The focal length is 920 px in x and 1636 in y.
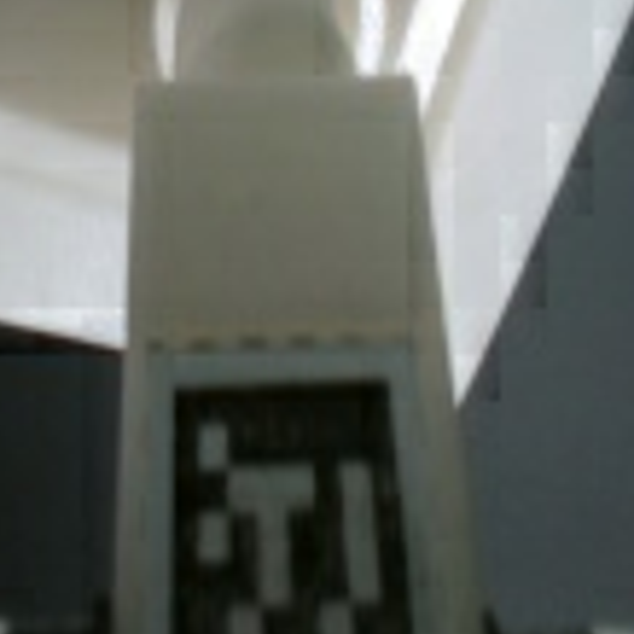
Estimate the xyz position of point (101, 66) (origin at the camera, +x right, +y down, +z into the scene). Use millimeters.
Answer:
(-33, -22, 140)

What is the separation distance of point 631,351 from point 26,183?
5.48 inches

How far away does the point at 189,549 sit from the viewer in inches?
2.95

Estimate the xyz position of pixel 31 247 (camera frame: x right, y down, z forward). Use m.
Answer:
(-0.045, -0.006, 0.143)

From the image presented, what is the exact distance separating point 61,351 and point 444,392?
134 millimetres

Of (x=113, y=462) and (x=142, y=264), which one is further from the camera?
(x=113, y=462)

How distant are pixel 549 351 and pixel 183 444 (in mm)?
150

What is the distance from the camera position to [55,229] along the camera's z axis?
141 mm

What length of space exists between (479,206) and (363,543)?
0.268ft

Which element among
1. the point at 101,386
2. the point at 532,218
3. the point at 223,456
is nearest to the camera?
the point at 223,456

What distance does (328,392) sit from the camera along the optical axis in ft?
0.263

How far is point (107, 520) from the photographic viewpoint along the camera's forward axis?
0.228m

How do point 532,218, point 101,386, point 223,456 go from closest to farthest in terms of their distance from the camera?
point 223,456 → point 532,218 → point 101,386

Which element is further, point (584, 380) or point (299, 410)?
point (584, 380)

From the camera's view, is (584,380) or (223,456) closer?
(223,456)

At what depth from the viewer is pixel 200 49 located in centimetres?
10.0

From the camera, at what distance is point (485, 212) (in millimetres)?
153

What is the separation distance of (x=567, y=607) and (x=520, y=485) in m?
0.039

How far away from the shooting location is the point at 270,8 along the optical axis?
97mm

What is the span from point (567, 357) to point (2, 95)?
133 mm

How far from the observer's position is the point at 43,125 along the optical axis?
5.19 inches

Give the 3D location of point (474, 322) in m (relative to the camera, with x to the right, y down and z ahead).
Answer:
(0.028, 0.000, 0.167)

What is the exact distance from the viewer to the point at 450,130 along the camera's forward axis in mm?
146
